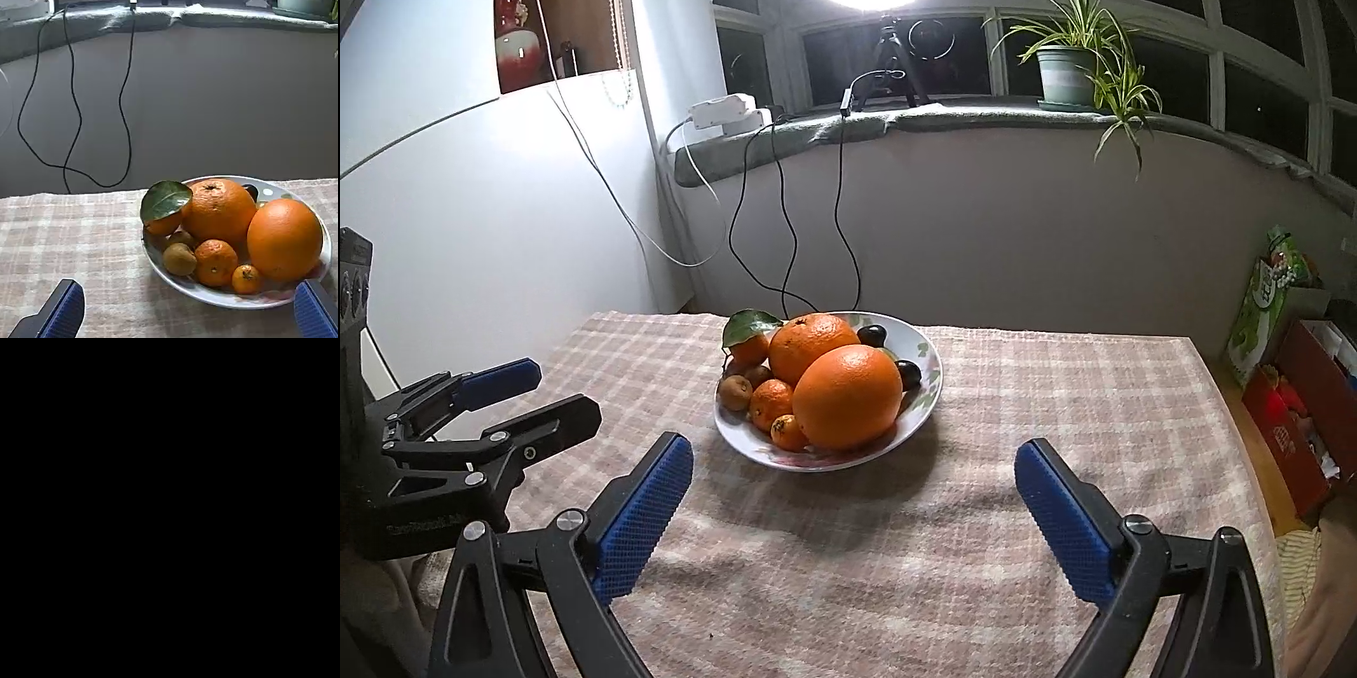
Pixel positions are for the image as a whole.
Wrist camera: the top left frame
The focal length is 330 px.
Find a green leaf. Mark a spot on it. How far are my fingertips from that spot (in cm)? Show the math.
Where the fingertips would meet: pixel (189, 281), depth ≈ 13.1 cm
Green leaf: pixel (166, 199), depth ≈ 28.0 cm
Forward = object depth − fingertip depth = 28.0 − 13.1 = 14.9 cm
Right of the fingertips ≈ -2.0 cm
Down from the fingertips ≈ -3.1 cm
Straight-line distance = √(forward² + right² + down²) = √(14.9² + (-2.0)² + (-3.1)²) = 15.3 cm
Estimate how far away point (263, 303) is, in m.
0.238
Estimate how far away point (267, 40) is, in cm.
60.0
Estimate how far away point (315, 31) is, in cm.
60.0
